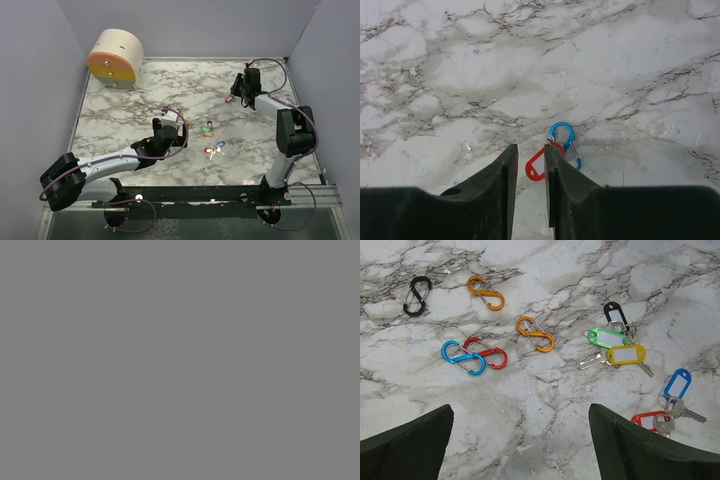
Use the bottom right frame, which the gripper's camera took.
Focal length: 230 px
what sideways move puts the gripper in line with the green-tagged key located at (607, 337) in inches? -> right: 3.8 inches
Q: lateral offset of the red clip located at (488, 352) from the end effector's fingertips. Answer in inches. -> left: 1.6 inches
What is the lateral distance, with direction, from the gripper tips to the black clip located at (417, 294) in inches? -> left: 4.7 inches
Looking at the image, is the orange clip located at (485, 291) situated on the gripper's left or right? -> left
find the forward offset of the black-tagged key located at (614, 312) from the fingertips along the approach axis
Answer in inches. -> roughly 6.6 inches
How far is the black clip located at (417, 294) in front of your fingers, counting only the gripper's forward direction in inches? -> roughly 6.2 inches
